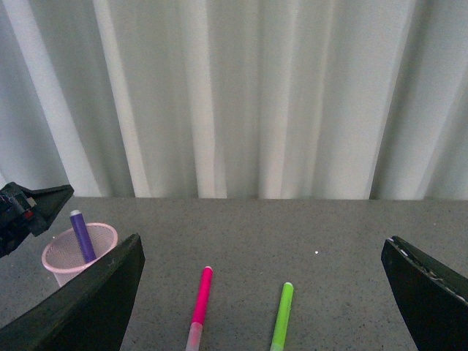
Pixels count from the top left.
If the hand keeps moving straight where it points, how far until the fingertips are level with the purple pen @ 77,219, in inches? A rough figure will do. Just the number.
9

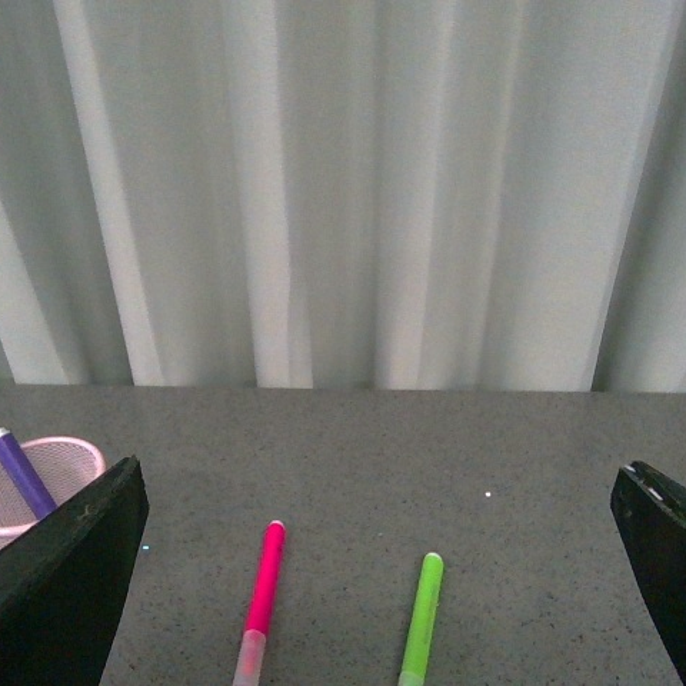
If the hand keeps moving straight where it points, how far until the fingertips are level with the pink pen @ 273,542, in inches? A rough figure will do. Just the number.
9

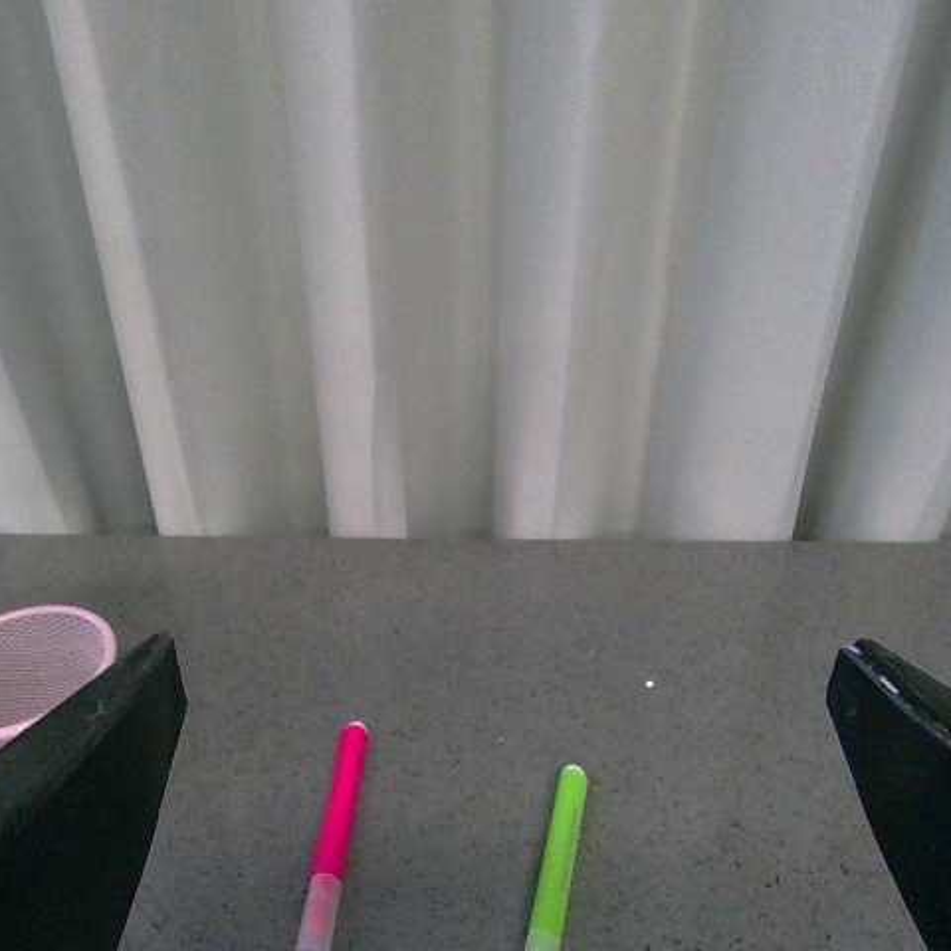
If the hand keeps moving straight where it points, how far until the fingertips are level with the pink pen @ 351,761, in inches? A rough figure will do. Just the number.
9

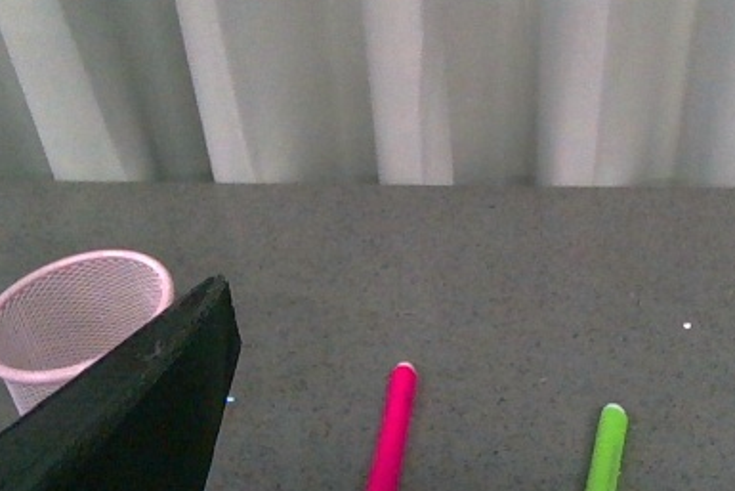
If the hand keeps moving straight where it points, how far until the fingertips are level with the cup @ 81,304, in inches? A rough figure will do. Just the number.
9

